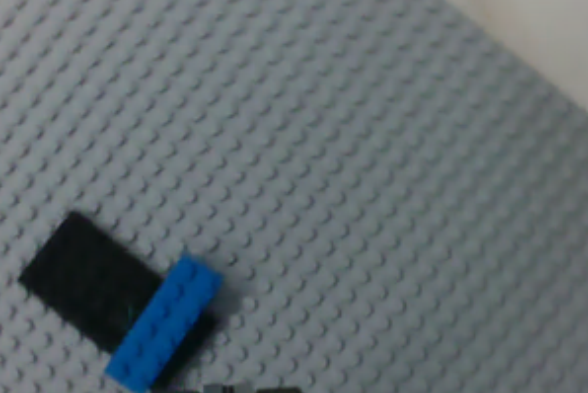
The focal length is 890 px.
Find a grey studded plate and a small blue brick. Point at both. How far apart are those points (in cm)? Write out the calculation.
Grey studded plate: pixel (174, 66), depth ≈ 30.3 cm
Small blue brick: pixel (192, 283), depth ≈ 30.1 cm
Difference across the image ≈ 7.4 cm
Depth difference = 30.3 - 30.1 = 0.2 cm
Straight-line distance = √(difference across the image² + depth difference²) = √(7.4² + 0.2²) = 7.4 cm
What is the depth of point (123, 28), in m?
0.303
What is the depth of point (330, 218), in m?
0.305
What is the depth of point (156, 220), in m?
0.307
